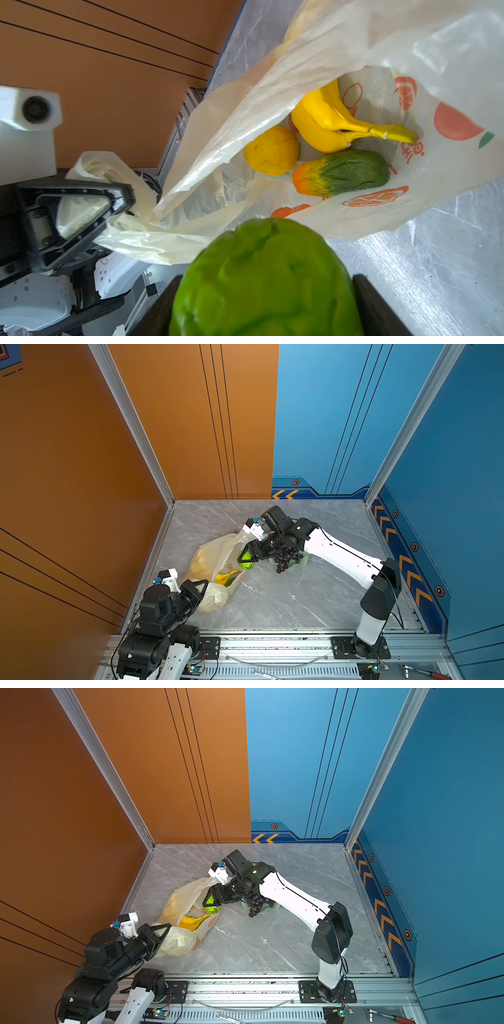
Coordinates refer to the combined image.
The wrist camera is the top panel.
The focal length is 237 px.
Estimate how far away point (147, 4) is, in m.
0.44
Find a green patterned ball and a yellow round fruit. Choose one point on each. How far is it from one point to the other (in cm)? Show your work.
Green patterned ball: at (266, 298), depth ≈ 6.6 cm
Yellow round fruit: at (271, 150), depth ≈ 33.3 cm
Difference in the image plane ≈ 4.1 cm
Depth difference = 33.3 - 6.6 = 26.7 cm
Straight-line distance = sqrt(difference in the image plane^2 + depth difference^2) = sqrt(4.1^2 + 26.7^2) = 27.0 cm
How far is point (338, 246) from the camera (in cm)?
32.0
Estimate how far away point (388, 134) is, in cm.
24.4
